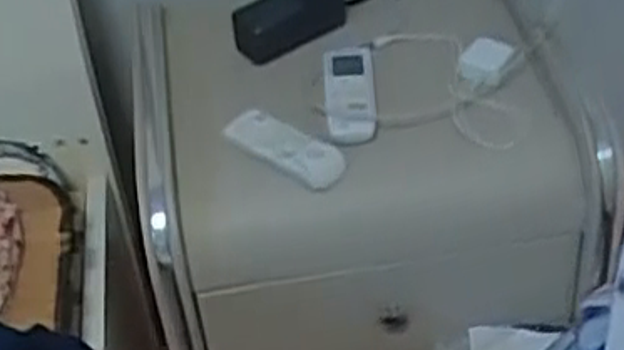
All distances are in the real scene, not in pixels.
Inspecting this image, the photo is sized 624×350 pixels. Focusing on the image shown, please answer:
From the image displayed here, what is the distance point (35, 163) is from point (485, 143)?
52.2 cm

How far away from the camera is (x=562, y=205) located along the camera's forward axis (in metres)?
1.20

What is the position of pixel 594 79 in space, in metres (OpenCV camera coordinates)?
(0.366, -0.123, 1.380)

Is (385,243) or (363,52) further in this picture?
(363,52)

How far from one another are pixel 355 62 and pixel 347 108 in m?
0.06

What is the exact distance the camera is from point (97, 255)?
1.23m

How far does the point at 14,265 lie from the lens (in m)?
1.08

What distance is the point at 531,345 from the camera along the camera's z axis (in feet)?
3.87

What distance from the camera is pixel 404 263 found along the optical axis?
1.14m

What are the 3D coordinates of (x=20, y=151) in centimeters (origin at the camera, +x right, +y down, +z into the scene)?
(-34.3, -2.7, 126.6)

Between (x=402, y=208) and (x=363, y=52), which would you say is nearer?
(x=402, y=208)

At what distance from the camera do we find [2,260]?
108.2 cm

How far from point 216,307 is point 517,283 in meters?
0.34

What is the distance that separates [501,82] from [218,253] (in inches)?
14.80

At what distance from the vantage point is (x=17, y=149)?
4.144 feet

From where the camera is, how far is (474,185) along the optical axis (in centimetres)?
114.4

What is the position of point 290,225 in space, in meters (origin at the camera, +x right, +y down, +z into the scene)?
(-0.022, 0.052, 1.101)

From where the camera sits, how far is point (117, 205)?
133.9cm

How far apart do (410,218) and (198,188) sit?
0.744 feet

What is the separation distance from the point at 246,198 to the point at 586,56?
1.653ft
